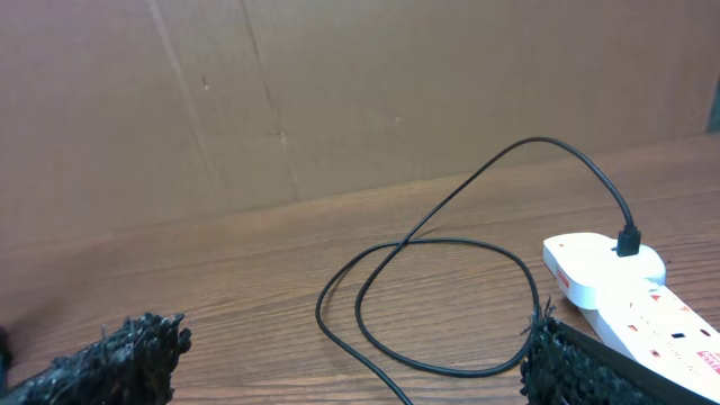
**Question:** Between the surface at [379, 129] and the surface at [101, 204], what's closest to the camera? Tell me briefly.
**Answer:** The surface at [379, 129].

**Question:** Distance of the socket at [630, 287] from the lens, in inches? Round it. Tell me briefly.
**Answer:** About 11 in from the camera.

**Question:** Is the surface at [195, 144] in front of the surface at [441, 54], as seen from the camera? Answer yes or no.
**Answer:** no

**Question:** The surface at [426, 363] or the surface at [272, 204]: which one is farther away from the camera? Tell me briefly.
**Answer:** The surface at [272, 204], it's more distant.

